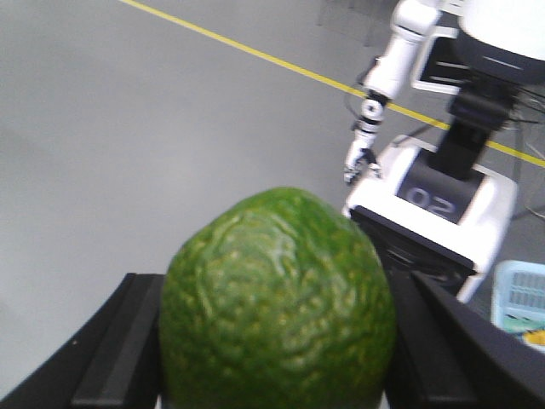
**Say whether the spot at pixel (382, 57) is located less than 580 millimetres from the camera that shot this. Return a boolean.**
false

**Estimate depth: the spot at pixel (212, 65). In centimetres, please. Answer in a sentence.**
The range from the camera to the spot at pixel (212, 65) is 258.6 centimetres.

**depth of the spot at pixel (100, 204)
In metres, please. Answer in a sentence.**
From the viewpoint of this photo, the spot at pixel (100, 204) is 1.671 metres away.

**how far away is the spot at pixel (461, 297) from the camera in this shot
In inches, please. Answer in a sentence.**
The spot at pixel (461, 297) is at a depth of 51.4 inches.

